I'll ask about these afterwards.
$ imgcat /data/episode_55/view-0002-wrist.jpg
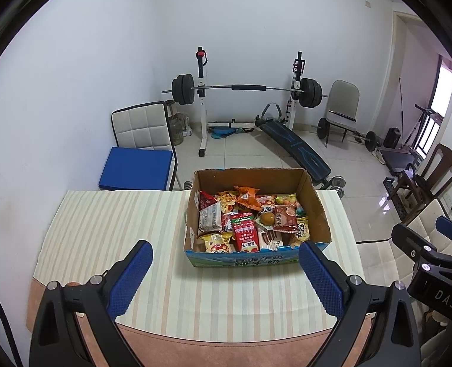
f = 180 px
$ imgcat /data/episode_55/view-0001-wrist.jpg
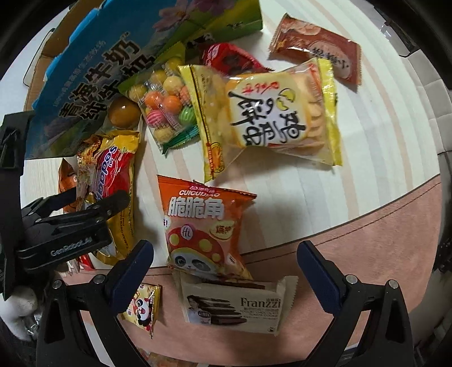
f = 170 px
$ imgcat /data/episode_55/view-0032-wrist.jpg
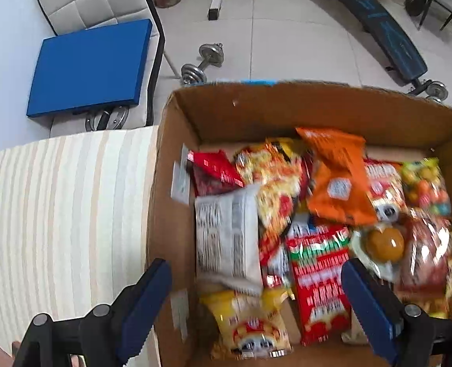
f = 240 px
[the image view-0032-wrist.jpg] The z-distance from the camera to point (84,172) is 30.8 centimetres.
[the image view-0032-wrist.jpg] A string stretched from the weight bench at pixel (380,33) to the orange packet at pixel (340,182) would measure 136.0 centimetres.
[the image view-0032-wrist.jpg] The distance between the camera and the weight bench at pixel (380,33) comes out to 94.5 centimetres.
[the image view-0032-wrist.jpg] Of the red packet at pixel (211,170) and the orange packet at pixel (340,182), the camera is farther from the red packet.
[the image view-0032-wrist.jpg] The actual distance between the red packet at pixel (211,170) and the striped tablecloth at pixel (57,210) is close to 26.4 centimetres.
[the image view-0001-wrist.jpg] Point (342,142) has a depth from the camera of 16.9 centimetres.
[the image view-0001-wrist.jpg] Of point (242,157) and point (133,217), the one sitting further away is point (133,217).
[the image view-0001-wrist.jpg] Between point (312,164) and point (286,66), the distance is 13.7 centimetres.
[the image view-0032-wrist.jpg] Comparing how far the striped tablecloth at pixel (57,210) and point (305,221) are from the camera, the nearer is point (305,221).
